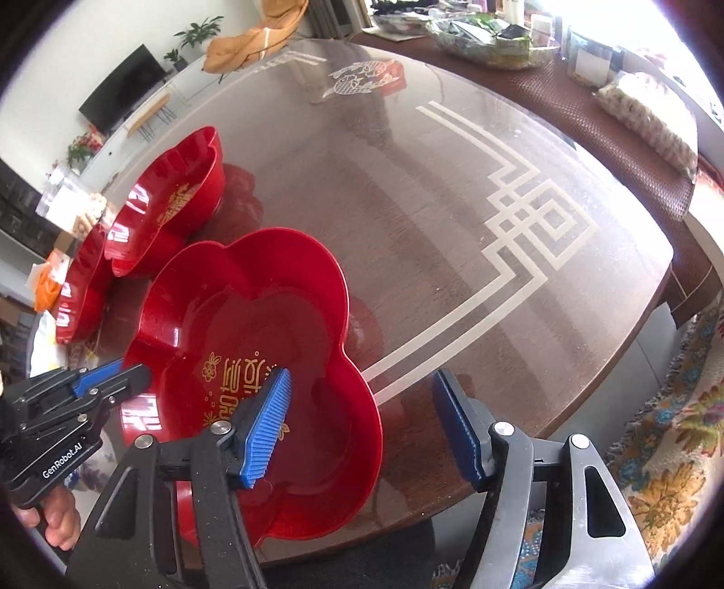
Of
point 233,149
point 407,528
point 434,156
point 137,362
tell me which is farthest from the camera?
point 233,149

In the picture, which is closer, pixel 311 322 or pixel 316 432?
pixel 316 432

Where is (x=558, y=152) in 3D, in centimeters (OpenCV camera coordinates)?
(15.7, -11.5, 15.3)

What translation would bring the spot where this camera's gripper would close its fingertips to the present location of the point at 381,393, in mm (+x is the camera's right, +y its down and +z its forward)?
(11, 10, 5)

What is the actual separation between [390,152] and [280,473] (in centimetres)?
22.5

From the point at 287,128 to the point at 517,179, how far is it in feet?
0.731

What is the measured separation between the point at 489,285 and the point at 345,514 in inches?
5.05

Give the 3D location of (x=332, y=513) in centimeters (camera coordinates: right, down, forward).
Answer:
(-1.0, 8.4, 8.6)

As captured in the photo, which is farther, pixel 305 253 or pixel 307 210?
pixel 307 210

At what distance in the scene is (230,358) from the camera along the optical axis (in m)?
0.157

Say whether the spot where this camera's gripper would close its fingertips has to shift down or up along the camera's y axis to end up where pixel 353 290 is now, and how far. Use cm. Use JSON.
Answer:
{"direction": "up", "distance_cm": 4.2}

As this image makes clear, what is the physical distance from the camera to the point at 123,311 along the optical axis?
22.2 centimetres

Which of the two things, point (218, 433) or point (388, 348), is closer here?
point (218, 433)

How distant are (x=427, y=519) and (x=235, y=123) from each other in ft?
1.440

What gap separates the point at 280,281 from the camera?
0.162 meters

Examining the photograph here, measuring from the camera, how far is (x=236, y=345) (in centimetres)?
15.9

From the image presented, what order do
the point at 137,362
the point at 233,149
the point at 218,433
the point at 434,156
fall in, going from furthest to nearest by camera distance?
1. the point at 233,149
2. the point at 434,156
3. the point at 137,362
4. the point at 218,433

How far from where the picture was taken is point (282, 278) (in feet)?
0.525

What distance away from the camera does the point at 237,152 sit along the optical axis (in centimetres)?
25.4

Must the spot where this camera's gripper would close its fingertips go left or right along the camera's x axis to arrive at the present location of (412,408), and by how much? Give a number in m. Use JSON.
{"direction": "right", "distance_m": 0.026}

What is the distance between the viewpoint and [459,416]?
0.085 metres

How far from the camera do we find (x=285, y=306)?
0.159 metres

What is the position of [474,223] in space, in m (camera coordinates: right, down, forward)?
(0.070, -0.046, 0.152)

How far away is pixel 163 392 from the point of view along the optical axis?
6.10 inches

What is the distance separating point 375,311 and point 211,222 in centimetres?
17.2

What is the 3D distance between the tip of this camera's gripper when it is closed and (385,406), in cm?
2.1

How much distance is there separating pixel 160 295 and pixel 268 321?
0.082 m
